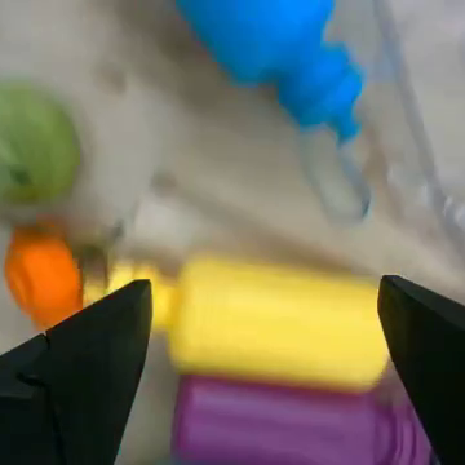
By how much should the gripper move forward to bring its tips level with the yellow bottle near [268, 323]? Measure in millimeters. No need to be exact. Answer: about 128 mm
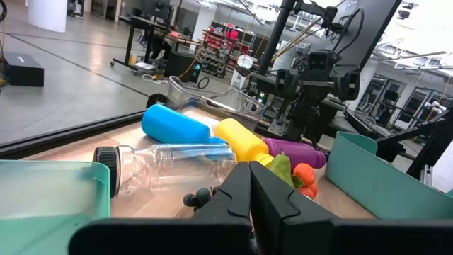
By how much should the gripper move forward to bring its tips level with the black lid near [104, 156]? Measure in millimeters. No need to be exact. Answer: about 158 mm
